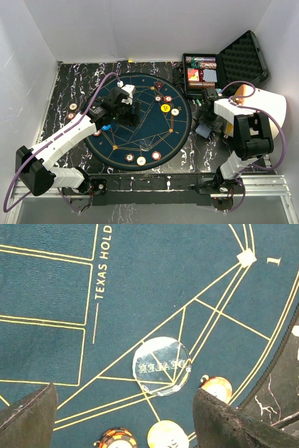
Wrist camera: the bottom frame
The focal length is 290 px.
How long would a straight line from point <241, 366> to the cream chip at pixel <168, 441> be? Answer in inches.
roughly 4.8 in
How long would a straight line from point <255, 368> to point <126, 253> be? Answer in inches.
roughly 7.9 in
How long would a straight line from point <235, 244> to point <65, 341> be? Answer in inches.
roughly 8.0 in
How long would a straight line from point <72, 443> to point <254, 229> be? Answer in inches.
roughly 11.7 in
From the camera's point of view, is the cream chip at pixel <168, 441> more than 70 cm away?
no
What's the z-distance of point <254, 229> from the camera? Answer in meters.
roughly 0.322 m
